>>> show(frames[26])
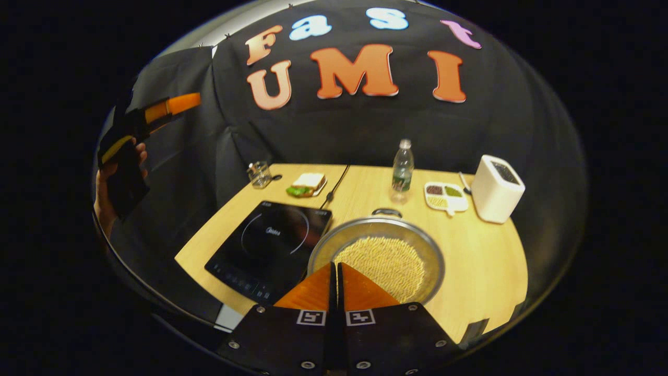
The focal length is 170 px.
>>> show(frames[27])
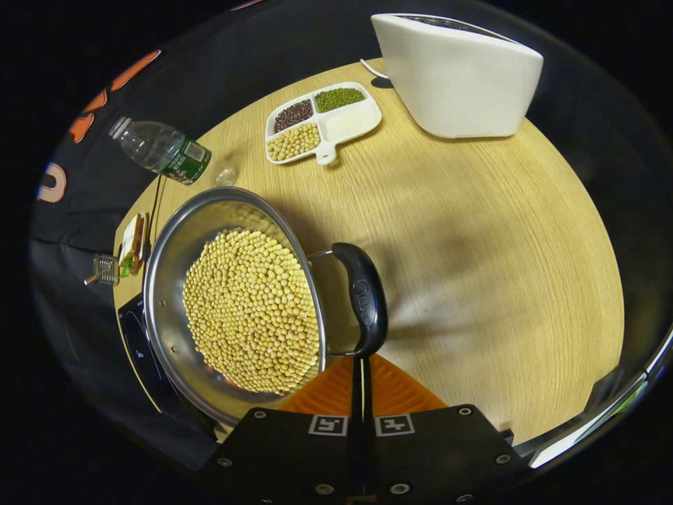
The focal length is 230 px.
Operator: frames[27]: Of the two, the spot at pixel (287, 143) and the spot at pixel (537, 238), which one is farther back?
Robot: The spot at pixel (287, 143)
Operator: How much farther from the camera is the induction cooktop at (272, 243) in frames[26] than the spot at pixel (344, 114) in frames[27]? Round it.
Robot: 13cm
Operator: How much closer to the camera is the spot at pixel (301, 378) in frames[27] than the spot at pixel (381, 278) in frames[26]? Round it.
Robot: 9cm
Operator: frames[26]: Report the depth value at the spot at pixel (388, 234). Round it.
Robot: 34cm
